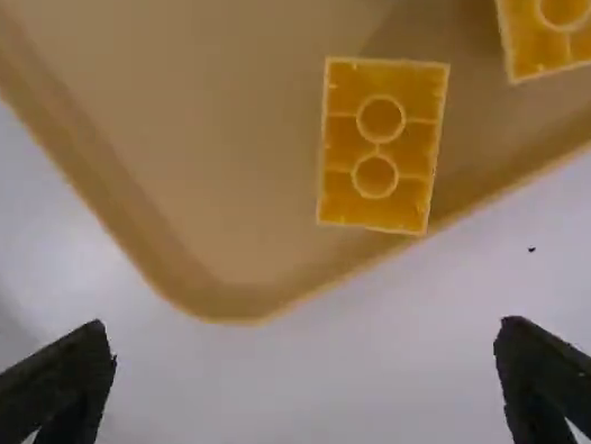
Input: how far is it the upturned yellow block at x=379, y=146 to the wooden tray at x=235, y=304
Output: 8.8cm
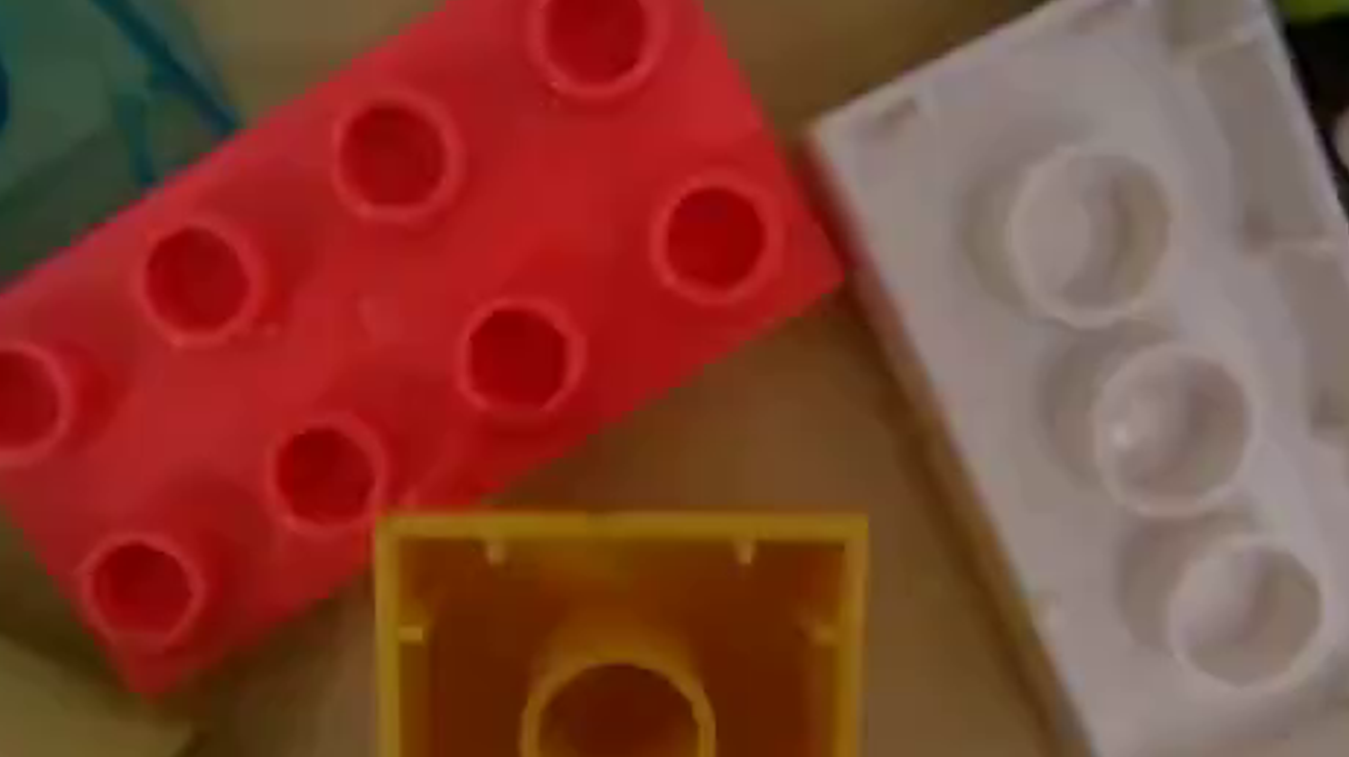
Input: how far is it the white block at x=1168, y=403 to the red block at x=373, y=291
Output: 5.9cm
